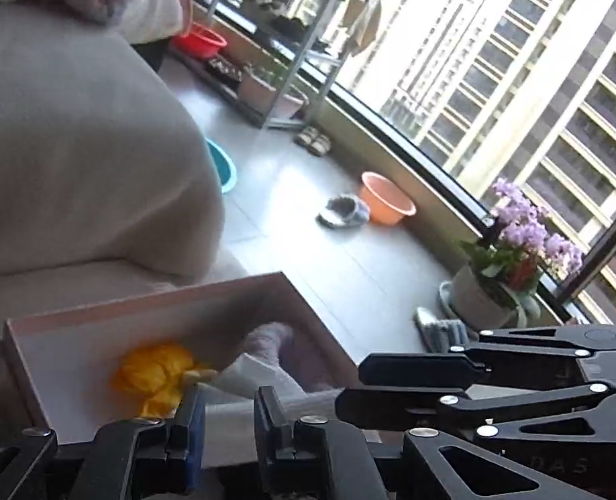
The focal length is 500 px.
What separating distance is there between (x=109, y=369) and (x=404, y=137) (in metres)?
2.13

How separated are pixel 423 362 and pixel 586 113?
2.12 metres

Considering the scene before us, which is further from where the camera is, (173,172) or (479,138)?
(479,138)

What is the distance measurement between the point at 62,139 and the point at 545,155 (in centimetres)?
215.2

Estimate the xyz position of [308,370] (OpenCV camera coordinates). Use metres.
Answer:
(0.001, 0.076, 0.315)

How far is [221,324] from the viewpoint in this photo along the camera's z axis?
1.093 feet

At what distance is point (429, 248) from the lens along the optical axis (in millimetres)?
2097

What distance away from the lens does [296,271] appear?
150.8cm

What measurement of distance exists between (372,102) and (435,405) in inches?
92.43

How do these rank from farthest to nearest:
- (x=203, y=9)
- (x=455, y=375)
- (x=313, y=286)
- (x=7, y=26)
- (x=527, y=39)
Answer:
(x=203, y=9)
(x=527, y=39)
(x=313, y=286)
(x=7, y=26)
(x=455, y=375)

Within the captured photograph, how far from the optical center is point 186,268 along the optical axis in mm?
380

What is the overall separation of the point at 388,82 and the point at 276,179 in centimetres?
87.8

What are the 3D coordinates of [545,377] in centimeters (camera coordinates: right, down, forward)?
(11.2, 5.6, 21.0)

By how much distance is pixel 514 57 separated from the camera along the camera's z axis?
199.5 cm

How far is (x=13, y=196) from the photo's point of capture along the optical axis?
0.799 ft

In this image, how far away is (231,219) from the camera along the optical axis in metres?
1.53

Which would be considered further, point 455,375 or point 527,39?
point 527,39

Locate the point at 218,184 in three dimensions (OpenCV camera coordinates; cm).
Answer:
(-6.4, -4.8, 35.9)

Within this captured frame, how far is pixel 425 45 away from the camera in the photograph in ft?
7.18

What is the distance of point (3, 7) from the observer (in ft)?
1.00

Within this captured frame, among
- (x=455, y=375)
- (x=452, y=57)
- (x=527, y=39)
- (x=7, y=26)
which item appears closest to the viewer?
(x=455, y=375)

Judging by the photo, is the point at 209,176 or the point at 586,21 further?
the point at 586,21

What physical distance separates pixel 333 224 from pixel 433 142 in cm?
79.6
